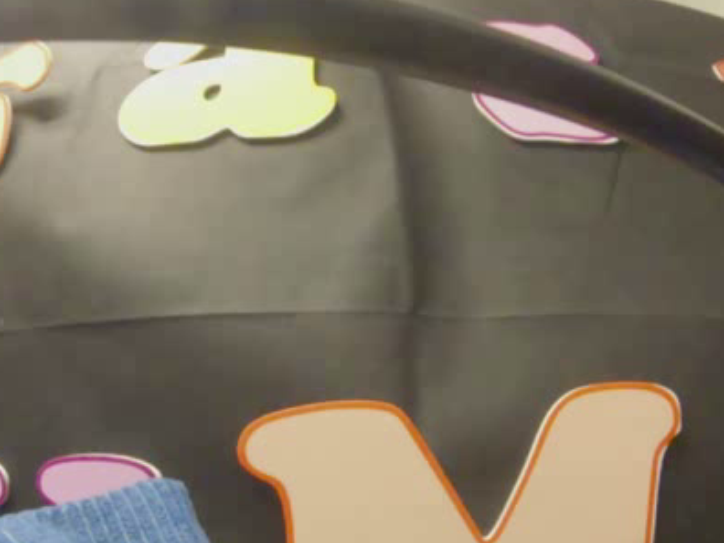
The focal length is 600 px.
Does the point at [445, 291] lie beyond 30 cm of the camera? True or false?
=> True.
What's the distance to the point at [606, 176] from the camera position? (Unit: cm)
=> 58.5
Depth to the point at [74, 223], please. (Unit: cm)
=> 53.4
